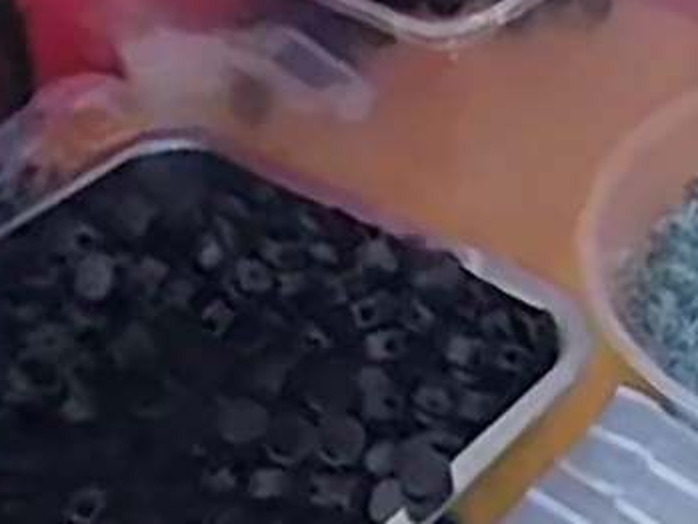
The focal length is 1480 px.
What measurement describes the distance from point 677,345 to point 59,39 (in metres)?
0.361

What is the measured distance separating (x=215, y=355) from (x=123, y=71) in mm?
262

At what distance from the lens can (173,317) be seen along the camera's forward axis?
1.741 feet

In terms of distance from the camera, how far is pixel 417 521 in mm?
487

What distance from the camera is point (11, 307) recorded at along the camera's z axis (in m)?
0.520

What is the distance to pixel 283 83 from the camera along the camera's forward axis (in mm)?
728

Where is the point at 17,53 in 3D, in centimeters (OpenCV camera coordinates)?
(-13.7, -8.8, 65.8)

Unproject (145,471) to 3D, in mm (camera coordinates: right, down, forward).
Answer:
(-65, 68, 509)

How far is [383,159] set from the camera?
0.706 metres

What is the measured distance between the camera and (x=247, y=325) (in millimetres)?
531

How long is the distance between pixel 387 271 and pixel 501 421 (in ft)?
0.240

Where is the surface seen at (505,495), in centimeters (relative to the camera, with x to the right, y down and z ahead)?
(5.4, 8.0, 51.2)

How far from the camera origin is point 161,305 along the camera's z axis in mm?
531

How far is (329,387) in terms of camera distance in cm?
52.4

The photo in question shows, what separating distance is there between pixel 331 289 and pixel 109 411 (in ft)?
0.280

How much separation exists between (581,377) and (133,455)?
15.2cm

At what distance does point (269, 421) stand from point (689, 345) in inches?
5.97

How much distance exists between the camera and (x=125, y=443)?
1.678 feet
